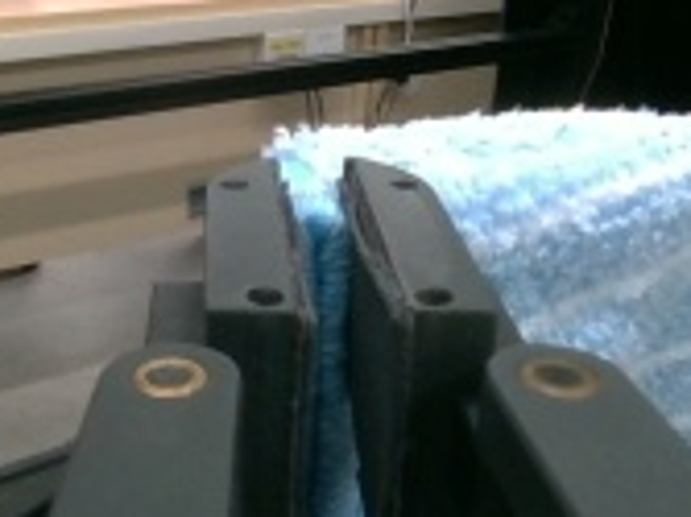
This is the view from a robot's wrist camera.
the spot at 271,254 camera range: 8.6 cm
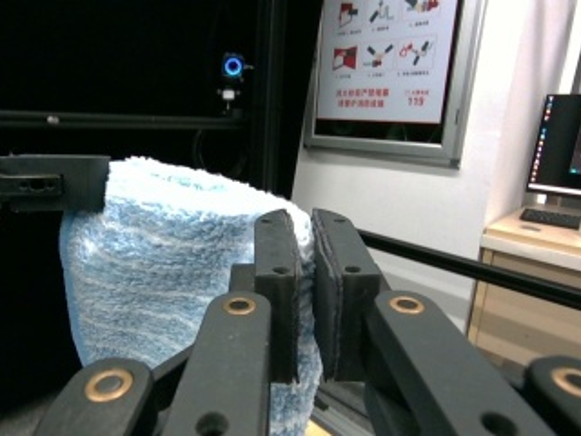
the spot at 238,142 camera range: 147.8 cm
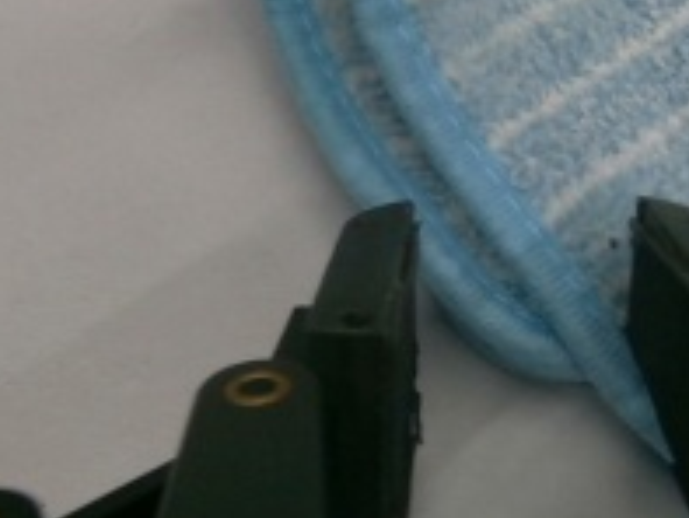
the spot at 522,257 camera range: 9.8 cm
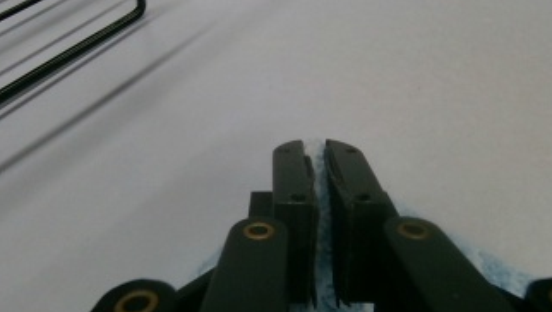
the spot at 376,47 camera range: 17.7 cm
